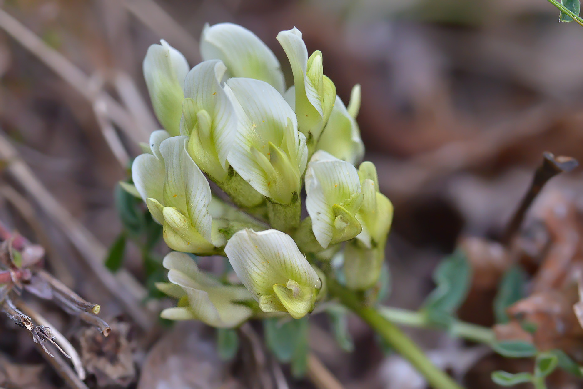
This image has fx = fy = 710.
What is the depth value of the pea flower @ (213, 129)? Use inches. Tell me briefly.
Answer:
The depth of the pea flower @ (213, 129) is 3.1 inches.
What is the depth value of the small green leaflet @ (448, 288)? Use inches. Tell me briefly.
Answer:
The depth of the small green leaflet @ (448, 288) is 4.1 inches.
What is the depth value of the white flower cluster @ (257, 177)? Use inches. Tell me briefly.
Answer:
The depth of the white flower cluster @ (257, 177) is 3.1 inches.
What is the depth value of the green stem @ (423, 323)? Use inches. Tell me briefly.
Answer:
The depth of the green stem @ (423, 323) is 4.1 inches.
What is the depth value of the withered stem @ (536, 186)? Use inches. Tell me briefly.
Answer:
The depth of the withered stem @ (536, 186) is 3.7 inches.
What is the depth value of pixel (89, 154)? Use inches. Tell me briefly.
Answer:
The depth of pixel (89, 154) is 5.4 inches.
